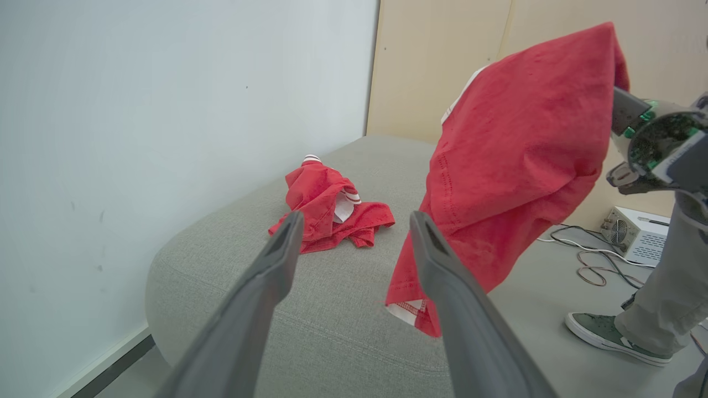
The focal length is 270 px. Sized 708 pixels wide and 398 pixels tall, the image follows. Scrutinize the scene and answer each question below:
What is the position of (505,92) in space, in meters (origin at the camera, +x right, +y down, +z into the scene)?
(0.110, -0.087, 0.192)

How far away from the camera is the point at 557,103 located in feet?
0.553

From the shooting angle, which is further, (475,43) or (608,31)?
(475,43)

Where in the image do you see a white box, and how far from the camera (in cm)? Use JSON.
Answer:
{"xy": [636, 232], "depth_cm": 105.7}

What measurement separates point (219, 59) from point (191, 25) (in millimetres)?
87

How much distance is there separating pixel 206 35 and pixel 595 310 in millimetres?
1353

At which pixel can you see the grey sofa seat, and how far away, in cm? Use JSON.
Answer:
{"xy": [332, 331], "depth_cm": 34.6}

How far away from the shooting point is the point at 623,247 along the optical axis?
110.6 centimetres

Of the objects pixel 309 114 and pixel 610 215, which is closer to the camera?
pixel 309 114

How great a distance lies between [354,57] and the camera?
1.209 metres

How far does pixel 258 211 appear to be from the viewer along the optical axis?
51.6 cm

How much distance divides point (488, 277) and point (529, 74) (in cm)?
14.8

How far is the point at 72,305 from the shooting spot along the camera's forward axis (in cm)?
43.6

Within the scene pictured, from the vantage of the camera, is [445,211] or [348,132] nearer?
[445,211]

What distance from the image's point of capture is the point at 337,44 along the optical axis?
1.031m

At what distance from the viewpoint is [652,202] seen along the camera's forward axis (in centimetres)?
116.6

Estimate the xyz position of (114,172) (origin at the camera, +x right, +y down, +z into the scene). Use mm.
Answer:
(-426, -70, 451)

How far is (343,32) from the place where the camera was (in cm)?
104.8

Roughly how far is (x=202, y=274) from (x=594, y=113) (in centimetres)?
47.5
